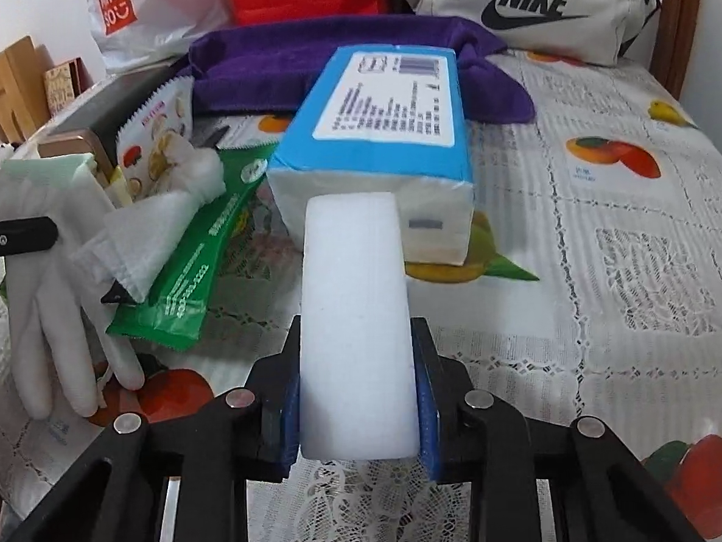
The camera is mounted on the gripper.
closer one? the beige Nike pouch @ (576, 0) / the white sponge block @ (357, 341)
white sponge block
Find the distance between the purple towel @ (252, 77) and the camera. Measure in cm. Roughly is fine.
29
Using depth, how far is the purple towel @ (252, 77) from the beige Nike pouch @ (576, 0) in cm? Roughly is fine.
40
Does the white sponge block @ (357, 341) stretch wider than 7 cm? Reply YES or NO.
NO
